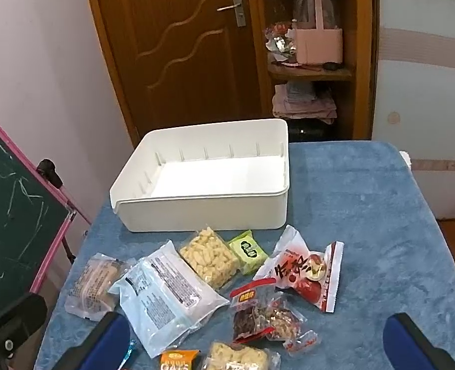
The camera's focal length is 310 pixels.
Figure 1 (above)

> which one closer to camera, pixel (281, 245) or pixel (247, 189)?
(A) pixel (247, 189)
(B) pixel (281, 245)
B
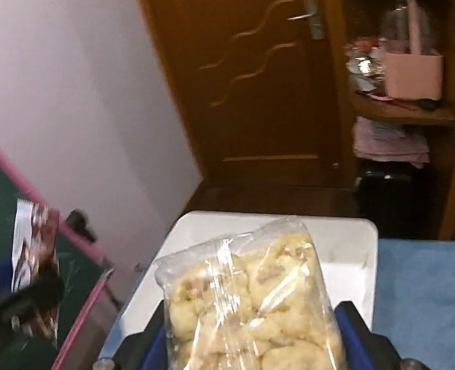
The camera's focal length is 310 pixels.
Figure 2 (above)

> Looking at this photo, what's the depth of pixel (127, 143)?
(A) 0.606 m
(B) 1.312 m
B
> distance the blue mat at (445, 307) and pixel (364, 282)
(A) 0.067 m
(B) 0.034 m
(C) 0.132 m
C
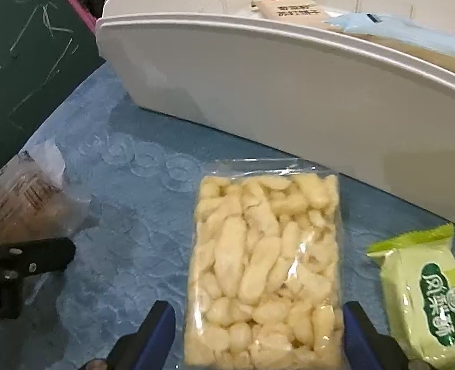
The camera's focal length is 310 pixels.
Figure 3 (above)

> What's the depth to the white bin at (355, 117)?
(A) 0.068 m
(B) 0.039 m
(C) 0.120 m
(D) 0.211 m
C
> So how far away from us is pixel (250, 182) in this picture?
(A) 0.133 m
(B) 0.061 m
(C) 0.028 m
A
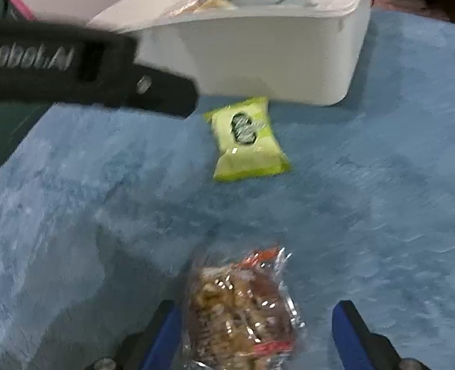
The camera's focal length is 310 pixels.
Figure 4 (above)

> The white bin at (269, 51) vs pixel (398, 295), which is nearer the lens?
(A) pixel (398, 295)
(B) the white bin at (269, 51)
A
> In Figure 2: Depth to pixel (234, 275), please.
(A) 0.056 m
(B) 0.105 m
B
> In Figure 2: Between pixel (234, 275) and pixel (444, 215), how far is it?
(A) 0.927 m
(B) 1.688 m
A
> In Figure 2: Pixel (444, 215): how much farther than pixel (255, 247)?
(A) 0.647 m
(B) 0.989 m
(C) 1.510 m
A
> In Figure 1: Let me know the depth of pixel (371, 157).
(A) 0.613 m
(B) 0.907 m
A
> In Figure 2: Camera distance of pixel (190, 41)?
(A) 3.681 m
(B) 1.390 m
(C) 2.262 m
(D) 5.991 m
B
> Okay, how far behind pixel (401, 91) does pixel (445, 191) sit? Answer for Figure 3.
0.022 m
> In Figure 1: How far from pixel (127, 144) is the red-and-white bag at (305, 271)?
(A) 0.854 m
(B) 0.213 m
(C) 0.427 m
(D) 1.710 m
D
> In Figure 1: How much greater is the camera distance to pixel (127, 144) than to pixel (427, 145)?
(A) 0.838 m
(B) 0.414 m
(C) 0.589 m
A
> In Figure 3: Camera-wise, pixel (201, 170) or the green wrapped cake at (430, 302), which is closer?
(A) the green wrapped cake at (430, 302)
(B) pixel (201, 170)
A
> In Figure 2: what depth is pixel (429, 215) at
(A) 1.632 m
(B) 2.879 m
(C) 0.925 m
C
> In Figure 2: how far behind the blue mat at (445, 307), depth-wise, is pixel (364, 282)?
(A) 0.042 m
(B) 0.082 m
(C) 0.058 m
B
